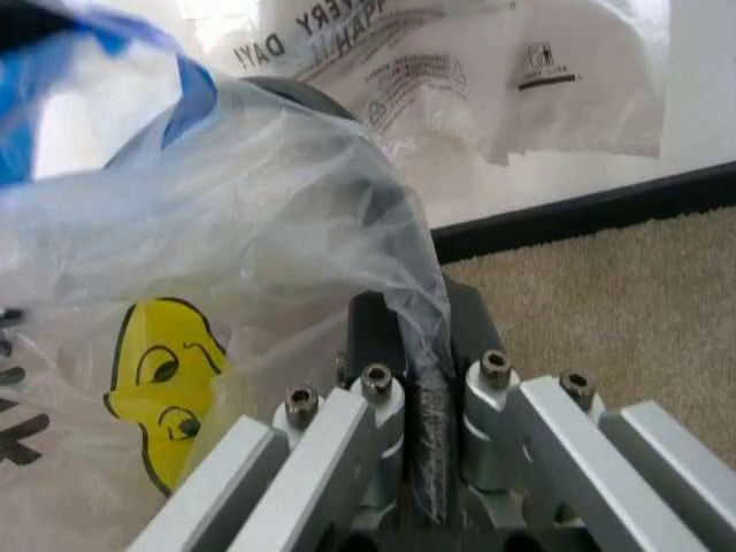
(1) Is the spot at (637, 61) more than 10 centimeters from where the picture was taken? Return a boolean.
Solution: true
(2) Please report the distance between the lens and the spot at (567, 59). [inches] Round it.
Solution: 10 inches
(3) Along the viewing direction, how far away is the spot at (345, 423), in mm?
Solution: 71 millimeters
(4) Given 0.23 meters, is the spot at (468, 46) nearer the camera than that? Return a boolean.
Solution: false
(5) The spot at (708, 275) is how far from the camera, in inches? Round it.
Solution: 17 inches
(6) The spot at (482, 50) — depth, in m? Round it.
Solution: 0.29 meters
